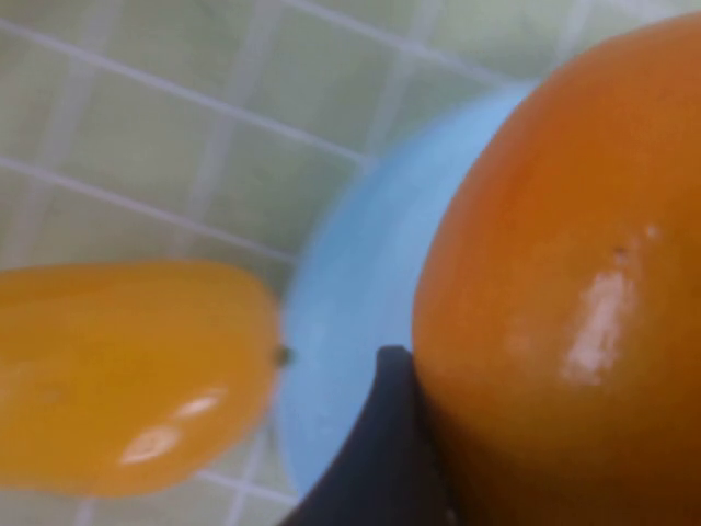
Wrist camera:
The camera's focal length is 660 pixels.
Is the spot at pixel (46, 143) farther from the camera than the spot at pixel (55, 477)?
Yes.
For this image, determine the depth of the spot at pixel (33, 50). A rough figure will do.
23 centimetres.
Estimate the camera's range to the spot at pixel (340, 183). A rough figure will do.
24 centimetres.
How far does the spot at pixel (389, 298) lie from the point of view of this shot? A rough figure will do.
24 centimetres.
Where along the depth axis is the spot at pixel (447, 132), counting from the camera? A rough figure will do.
24 centimetres.
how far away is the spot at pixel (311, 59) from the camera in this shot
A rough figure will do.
24 centimetres.
